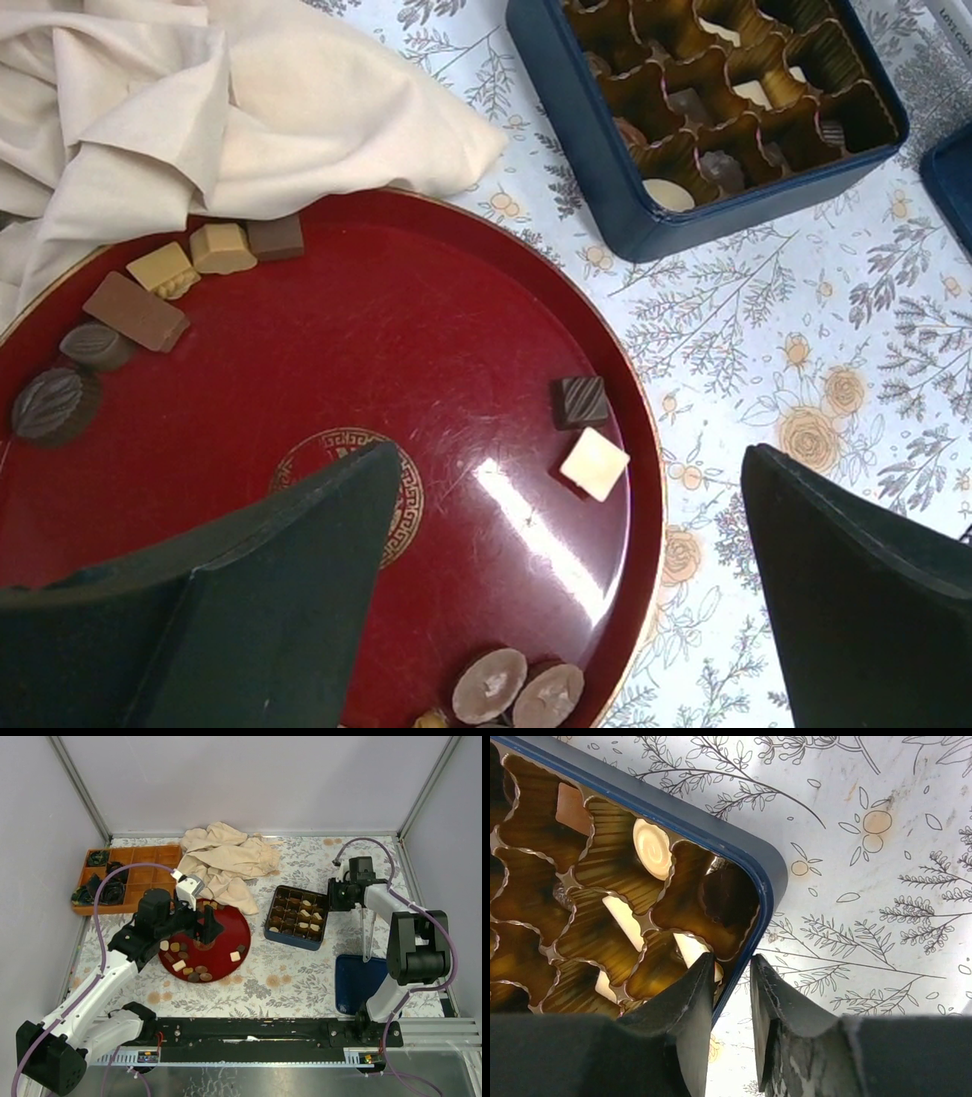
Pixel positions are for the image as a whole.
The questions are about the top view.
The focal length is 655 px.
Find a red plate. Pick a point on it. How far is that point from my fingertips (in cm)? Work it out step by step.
Where the fingertips would meet: at (571, 453), depth ≈ 14.9 cm
Red plate: at (389, 326), depth ≈ 32.5 cm
Ahead = object depth − fingertip depth = 32.5 − 14.9 = 17.6 cm
Right of the fingertips ≈ -9.3 cm
Down from the fingertips ≈ -4.1 cm
Straight-line distance = √(ahead² + right² + down²) = √(17.6² + (-9.3)² + (-4.1)²) = 20.3 cm
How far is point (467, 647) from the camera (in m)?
0.303
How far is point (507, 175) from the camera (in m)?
0.365
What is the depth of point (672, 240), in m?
0.348
